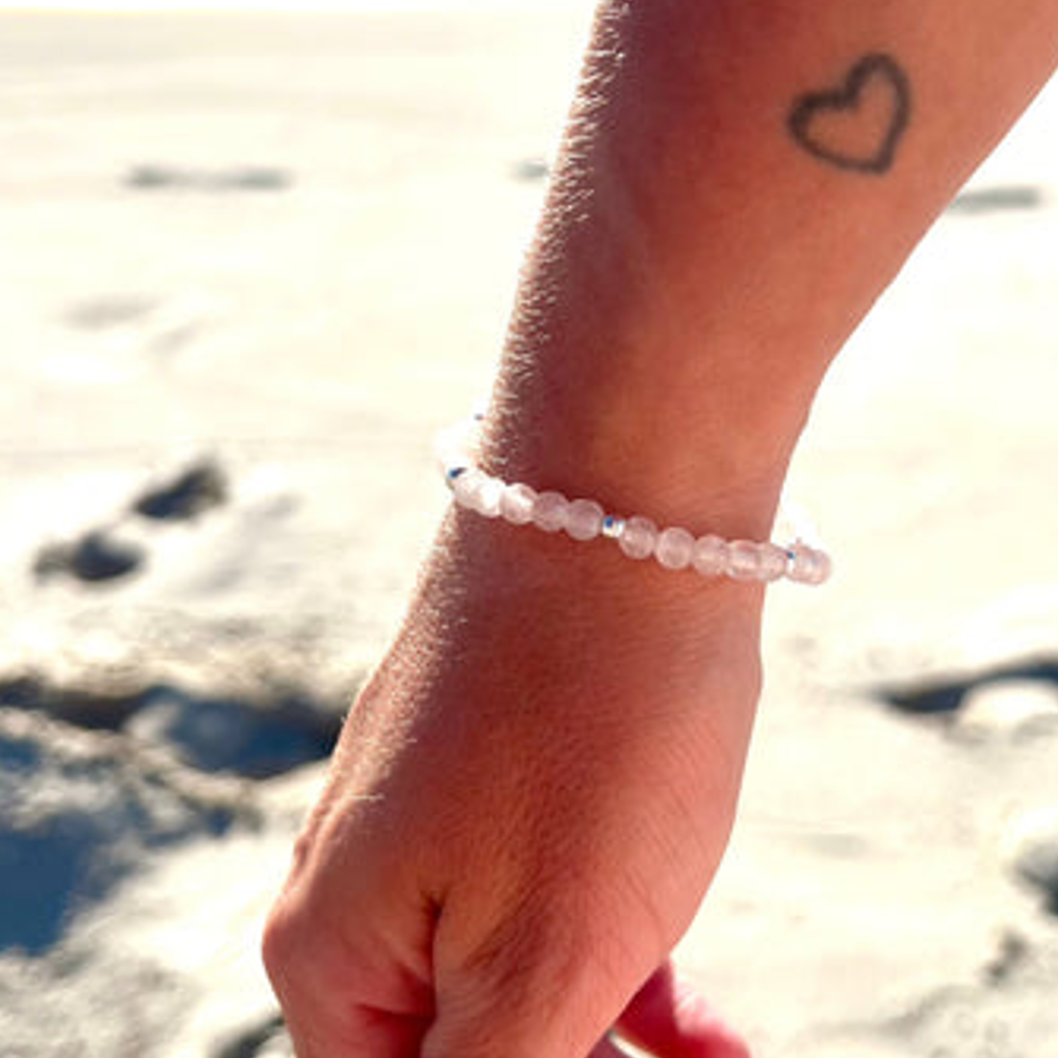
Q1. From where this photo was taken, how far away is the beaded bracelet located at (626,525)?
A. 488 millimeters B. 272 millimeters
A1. A. 488 millimeters

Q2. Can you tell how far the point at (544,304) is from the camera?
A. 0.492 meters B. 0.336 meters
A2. A. 0.492 meters

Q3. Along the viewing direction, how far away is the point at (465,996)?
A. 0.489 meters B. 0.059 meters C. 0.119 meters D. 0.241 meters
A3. A. 0.489 meters

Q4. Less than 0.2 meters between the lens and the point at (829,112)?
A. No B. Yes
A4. A. No

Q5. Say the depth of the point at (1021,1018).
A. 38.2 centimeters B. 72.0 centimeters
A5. B. 72.0 centimeters

